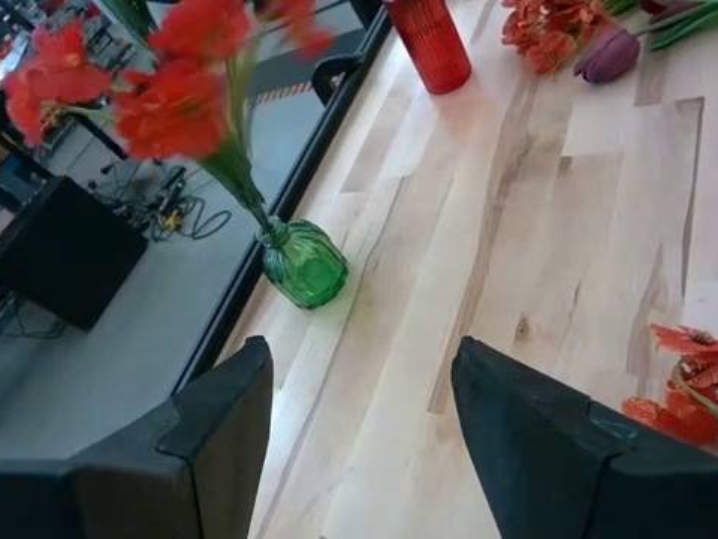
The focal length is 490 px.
The TCP must translate sideways to align with the green vase at (304, 262), by 24 mm to the left.
In image space, the end effector points at the red flower at (201, 35) after moving up.
The left-right offset of the red flower at (201, 35) with respect to the end effector is 69 mm to the left.
For the TCP to aim directly at the bloom at (609, 57), the required in-plane correction is 218 mm to the right and 87 mm up.
The green vase at (304, 262) appears at a camera distance of 412 mm.
